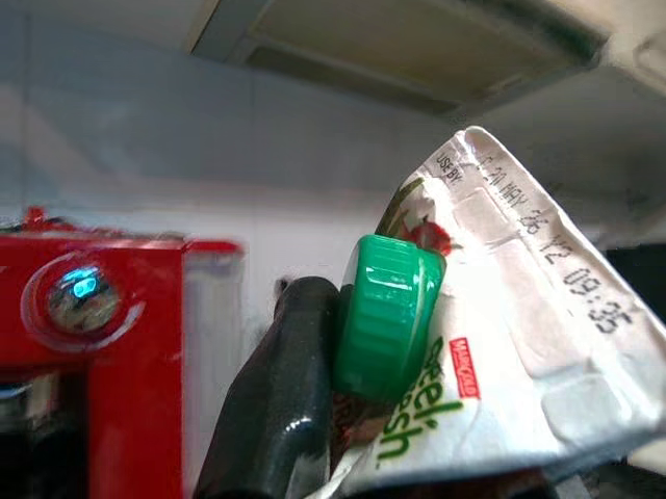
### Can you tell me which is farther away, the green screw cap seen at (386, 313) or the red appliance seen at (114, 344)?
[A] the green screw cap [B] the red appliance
B

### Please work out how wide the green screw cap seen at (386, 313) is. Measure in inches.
0.6 in

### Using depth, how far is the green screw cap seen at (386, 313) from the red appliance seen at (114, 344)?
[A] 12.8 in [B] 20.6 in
A

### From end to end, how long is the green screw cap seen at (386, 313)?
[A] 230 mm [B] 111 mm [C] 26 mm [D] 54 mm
C

